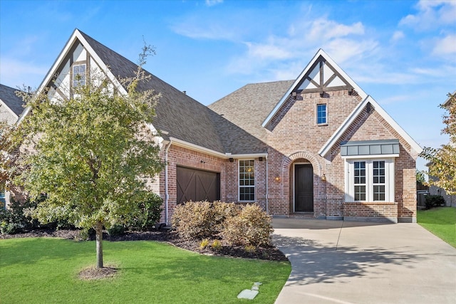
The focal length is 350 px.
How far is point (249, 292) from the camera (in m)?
5.64
